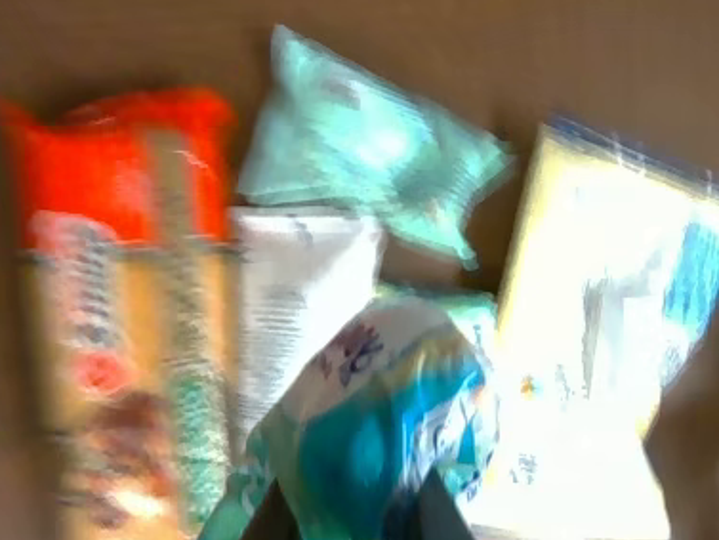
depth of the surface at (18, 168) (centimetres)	28.5
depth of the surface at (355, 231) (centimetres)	28.9
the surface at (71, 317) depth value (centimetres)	25.9
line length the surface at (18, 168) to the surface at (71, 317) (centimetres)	8.0
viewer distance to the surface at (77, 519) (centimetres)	26.4
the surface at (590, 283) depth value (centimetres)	33.5
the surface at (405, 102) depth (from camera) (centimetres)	31.1
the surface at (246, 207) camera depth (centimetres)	30.7
